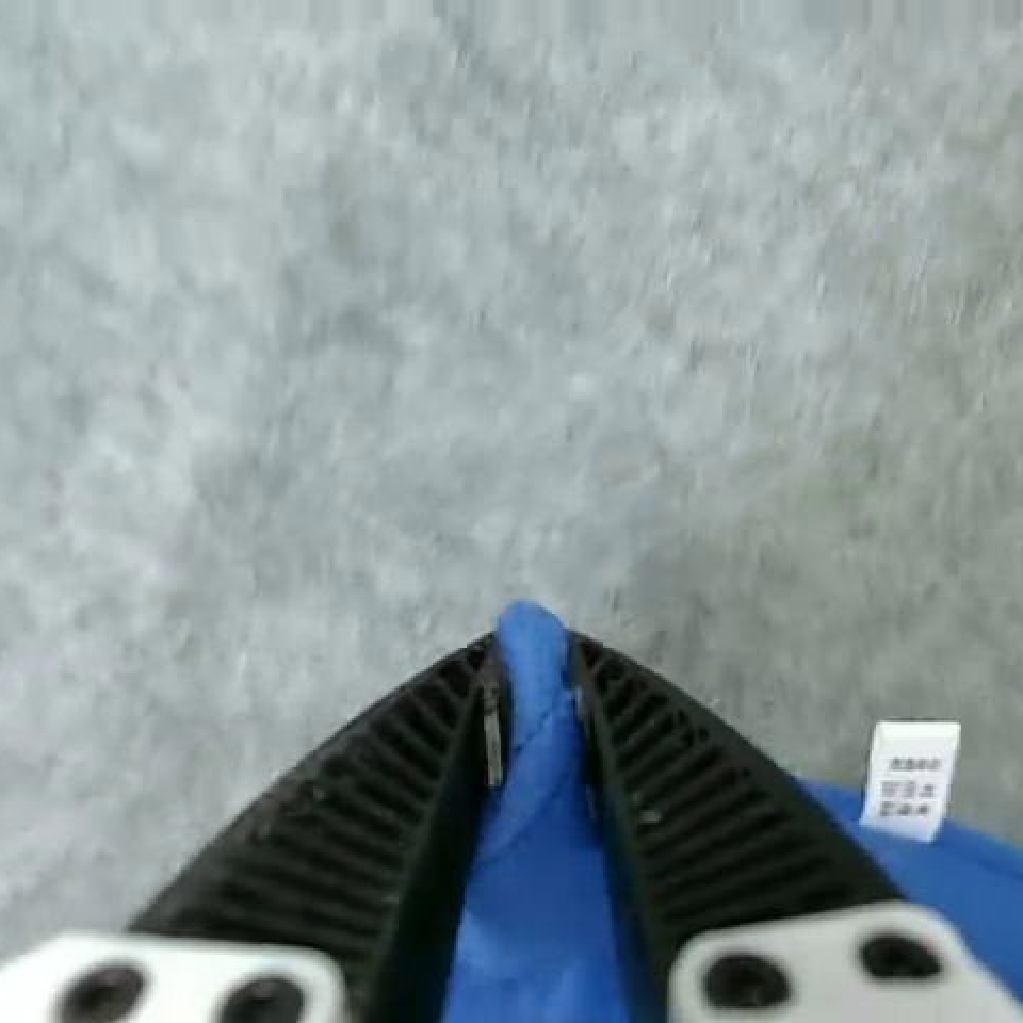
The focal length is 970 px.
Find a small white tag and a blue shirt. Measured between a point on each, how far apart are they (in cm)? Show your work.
Small white tag: at (911, 770), depth ≈ 17.5 cm
Blue shirt: at (542, 851), depth ≈ 12.4 cm
Difference across the image ≈ 6.4 cm
Depth difference = 17.5 - 12.4 = 5.1 cm
Total distance = √(difference across the image² + depth difference²) = √(6.4² + 5.1²) = 8.2 cm
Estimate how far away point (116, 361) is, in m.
0.164
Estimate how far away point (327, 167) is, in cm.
16.6
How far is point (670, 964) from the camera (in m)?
0.077
